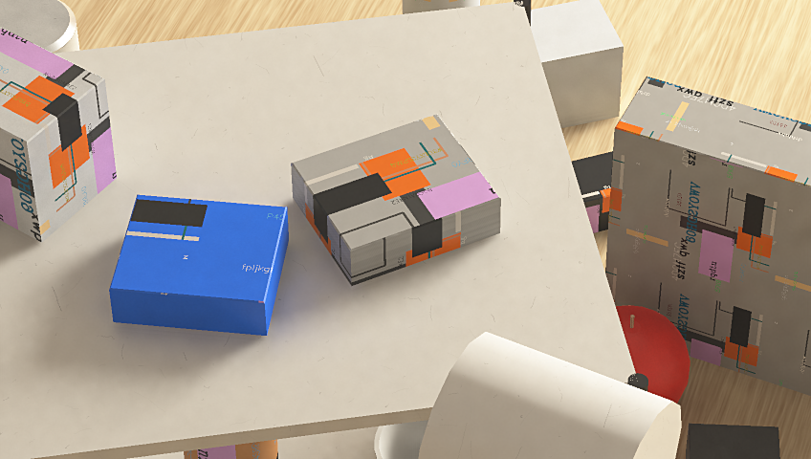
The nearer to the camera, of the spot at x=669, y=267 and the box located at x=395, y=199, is the box located at x=395, y=199.
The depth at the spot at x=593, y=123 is 1.95 m.
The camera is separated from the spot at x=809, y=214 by 1.64 m.
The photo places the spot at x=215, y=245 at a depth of 1.37 m.
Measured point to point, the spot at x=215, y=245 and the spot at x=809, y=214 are 0.45 m apart.
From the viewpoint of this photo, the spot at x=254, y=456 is 1.62 m away.
